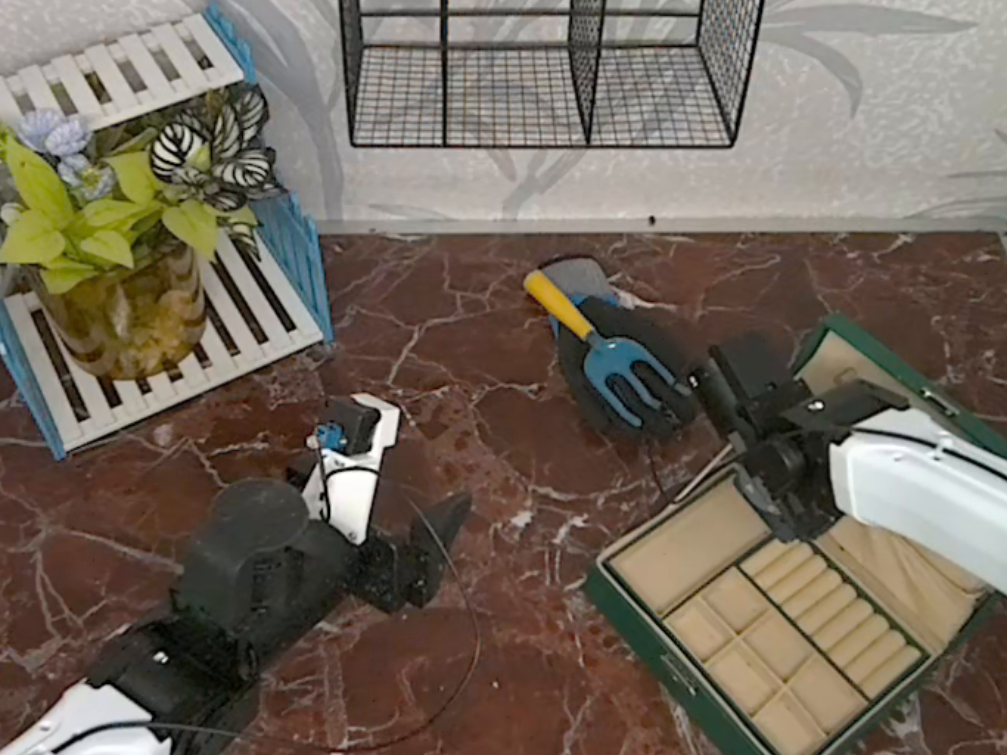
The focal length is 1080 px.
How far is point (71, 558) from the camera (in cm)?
98.0
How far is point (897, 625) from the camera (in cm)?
87.1
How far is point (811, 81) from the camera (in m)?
1.137
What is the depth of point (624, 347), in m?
1.102
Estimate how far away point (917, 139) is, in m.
1.191
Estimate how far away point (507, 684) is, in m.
0.899
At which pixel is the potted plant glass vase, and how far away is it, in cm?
(117, 232), 88.1 cm
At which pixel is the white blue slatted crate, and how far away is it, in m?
(266, 300), 1.143 m
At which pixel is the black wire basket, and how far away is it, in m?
(466, 21), 1.078 m
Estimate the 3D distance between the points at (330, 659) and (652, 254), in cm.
56.5
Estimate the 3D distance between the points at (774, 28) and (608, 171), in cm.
24.1
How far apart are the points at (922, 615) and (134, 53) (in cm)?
83.6
